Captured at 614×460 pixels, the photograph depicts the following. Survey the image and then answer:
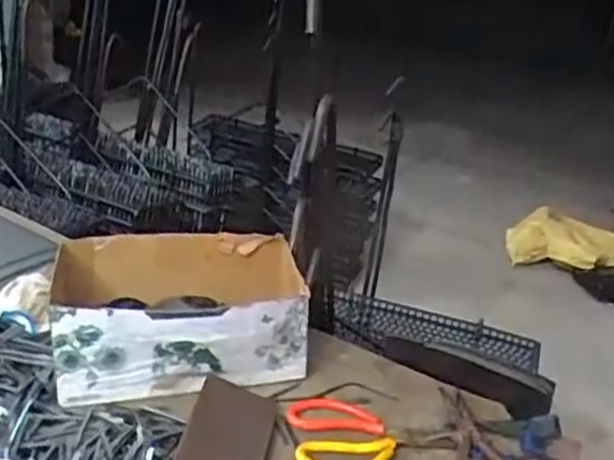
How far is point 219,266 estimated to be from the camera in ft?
3.127

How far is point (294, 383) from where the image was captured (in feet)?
2.743

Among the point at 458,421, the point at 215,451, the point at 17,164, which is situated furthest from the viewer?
the point at 17,164

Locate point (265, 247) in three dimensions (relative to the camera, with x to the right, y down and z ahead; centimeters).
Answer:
(-5.4, 2.2, 94.2)

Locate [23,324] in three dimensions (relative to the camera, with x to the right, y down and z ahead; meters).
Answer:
(-0.352, 0.117, 0.894)

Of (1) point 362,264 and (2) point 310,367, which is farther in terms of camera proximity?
(1) point 362,264

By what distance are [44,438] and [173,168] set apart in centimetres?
99.1

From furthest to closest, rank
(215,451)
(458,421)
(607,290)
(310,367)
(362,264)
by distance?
(362,264), (607,290), (310,367), (458,421), (215,451)

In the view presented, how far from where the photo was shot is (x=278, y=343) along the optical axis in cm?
81.3

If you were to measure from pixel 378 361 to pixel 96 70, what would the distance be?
127.0 cm

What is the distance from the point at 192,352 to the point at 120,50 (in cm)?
142.0

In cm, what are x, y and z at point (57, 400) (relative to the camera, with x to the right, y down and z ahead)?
(-26.8, 18.3, 77.4)

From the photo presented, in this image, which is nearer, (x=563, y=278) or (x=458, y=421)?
(x=458, y=421)

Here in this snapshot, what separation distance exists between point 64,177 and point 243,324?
0.848 meters

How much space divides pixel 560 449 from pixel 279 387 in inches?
12.26

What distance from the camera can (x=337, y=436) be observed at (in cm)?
74.1

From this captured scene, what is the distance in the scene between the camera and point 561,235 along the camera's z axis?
2.263 meters

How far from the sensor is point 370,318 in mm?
1190

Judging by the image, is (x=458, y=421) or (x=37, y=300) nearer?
(x=458, y=421)

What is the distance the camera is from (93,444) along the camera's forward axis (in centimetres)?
69.2

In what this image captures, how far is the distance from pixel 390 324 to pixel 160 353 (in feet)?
1.626

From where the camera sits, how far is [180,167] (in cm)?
165.5

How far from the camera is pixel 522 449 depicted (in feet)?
2.489
